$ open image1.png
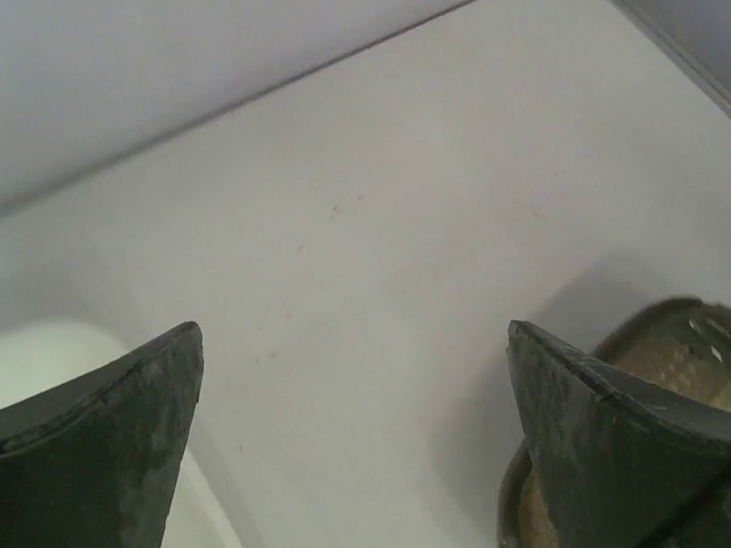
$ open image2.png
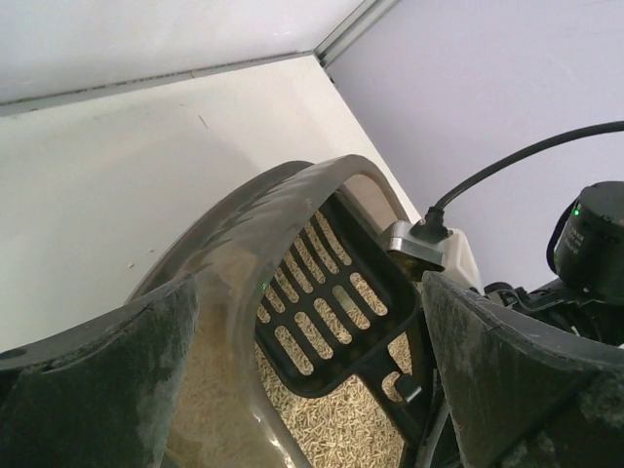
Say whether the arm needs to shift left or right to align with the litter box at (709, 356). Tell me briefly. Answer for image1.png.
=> Right for the litter box at (709, 356).
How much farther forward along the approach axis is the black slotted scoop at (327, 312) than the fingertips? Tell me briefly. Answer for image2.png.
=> About 3.0 centimetres along the axis.
